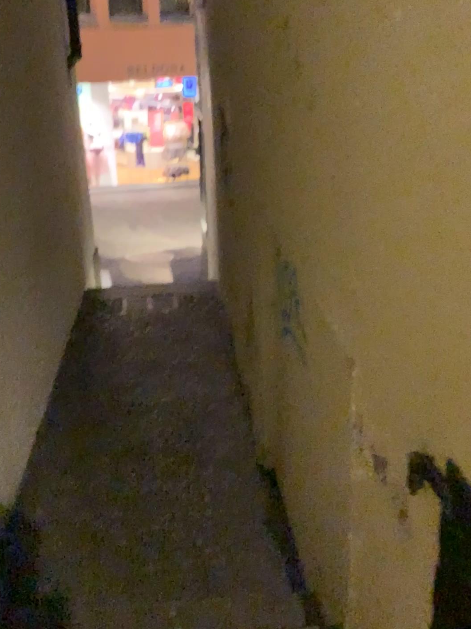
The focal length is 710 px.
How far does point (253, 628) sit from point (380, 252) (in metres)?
1.52

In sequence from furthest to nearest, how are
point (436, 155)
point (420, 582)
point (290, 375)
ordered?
point (290, 375), point (420, 582), point (436, 155)

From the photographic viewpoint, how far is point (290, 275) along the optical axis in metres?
2.70

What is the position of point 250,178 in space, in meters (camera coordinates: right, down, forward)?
(0.08, -0.72, 3.76)

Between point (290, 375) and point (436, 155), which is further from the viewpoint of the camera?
point (290, 375)

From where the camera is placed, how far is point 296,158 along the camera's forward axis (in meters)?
2.17

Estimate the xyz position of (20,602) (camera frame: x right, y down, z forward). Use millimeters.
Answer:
(-826, 1103, 2824)

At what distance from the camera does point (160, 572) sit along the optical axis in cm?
309

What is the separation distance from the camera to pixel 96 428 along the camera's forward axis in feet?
14.4

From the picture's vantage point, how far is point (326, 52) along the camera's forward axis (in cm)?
169

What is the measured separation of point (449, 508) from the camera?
1.20m

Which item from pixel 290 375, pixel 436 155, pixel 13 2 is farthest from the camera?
pixel 13 2

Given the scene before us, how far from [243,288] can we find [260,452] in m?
1.34

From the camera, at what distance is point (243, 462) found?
156 inches

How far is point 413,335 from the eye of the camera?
1318 millimetres

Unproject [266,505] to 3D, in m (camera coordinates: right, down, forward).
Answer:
(0.16, 0.95, 3.59)

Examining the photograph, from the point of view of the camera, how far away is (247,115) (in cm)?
368

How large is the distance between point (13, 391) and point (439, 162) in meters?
3.26

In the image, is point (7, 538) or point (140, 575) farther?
point (7, 538)

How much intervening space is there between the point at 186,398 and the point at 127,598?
1.97 metres

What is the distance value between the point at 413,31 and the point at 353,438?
1.00 meters

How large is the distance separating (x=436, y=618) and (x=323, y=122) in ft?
3.79
